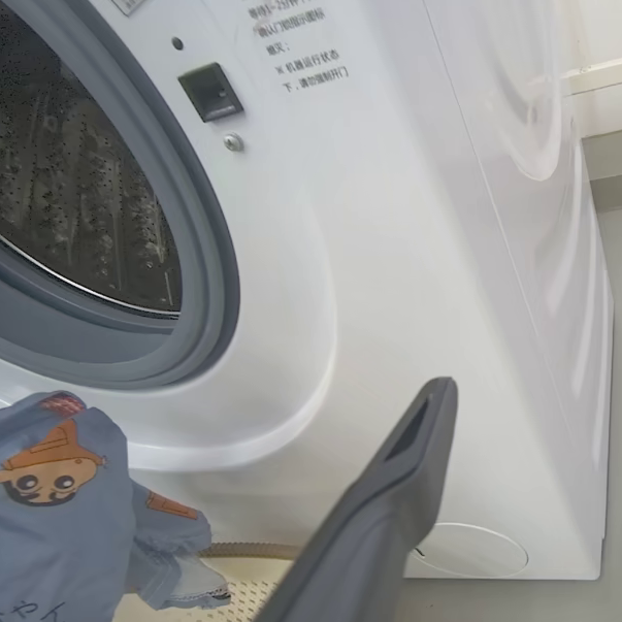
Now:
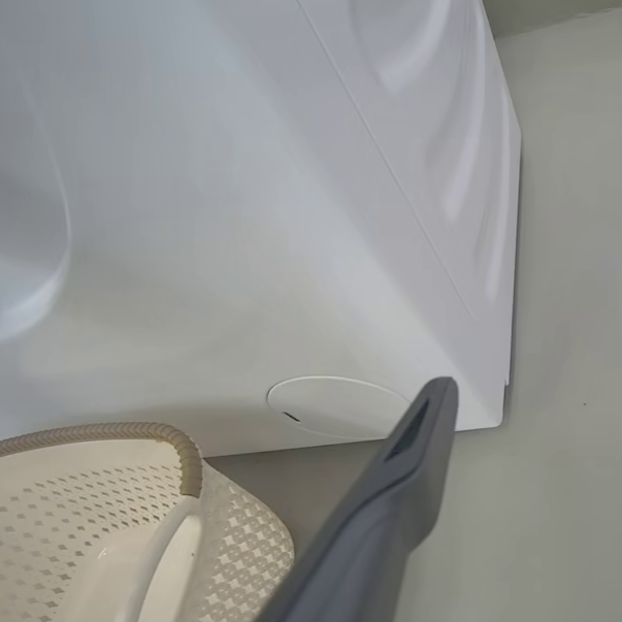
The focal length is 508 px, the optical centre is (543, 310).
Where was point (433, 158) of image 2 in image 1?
[568, 349]
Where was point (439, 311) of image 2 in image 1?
[570, 478]
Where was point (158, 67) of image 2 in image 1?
[441, 322]
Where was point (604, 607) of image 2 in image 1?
out of view
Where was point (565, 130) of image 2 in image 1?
out of view
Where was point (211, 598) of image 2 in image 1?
out of view
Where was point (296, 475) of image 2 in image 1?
[406, 606]
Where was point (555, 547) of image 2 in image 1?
out of view
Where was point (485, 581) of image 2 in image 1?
out of view
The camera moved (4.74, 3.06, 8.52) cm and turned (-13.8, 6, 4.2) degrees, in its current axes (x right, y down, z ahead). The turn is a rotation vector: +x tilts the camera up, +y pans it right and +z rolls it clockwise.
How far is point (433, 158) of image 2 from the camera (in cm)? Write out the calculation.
Match in image 1: (568, 349)
Lens distortion: small
Corrected for the turn = (568, 349) rotated by (13.8, -6, -4.2) degrees = (513, 226)
Shift in x = 513 - 433 = 80 px
Pixels from centre = 513 - 543 = -30 px
Depth = (focal length × move right - pixels from centre × move ahead) / shift = (508 × 4.74 - (-30) × 8.52) / 80 = (2407.92 - (-255.6)) / 80 = 2663.52 / 80 = 33.3 cm
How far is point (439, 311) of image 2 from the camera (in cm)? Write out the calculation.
Match in image 1: (570, 478)
Lens distortion: small
Corrected for the turn = (570, 478) rotated by (13.8, -6, -4.2) degrees = (524, 350)
Shift in x = 524 - 439 = 85 px
Pixels from centre = 524 - 543 = -19 px
Depth = (focal length × move right - pixels from centre × move ahead) / shift = (508 × 4.74 - (-19) × 8.52) / 85 = (2407.92 - (-161.88)) / 85 = 2569.8 / 85 = 30.2 cm
